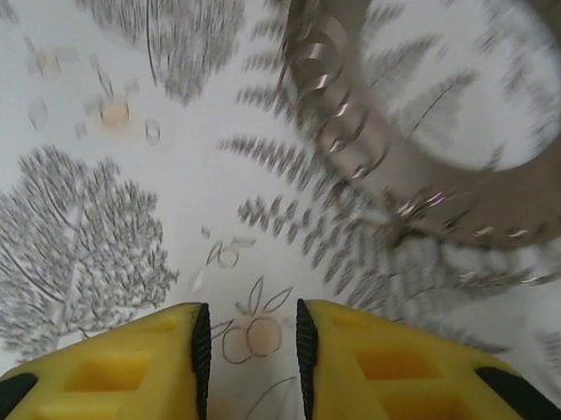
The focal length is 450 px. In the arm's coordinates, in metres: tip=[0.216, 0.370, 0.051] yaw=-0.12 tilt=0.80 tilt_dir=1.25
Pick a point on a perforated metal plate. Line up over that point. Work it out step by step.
Perforated metal plate: pixel (531, 203)
Spot straight below the gripper: (228, 319)
Error right in the picture ~ 0.107 m
Error up in the picture ~ 0.036 m
Picture right, in the arm's axes = (cos(yaw), sin(yaw)) = (cos(-0.12), sin(-0.12)) = (0.993, -0.120)
Picture up, in the arm's axes = (-sin(yaw), cos(yaw)) = (0.120, 0.993)
Move = error right * picture right + error up * picture up = 0.107 * (0.993, -0.120) + 0.036 * (0.120, 0.993) = (0.111, 0.023) m
Goal = tip + move = (0.216, 0.370) + (0.111, 0.023) = (0.327, 0.393) m
Length of the move = sqrt(0.111**2 + 0.023**2) = 0.113 m
Lined up to begin with (within 0.02 m)? 0.113 >= 0.02, so no
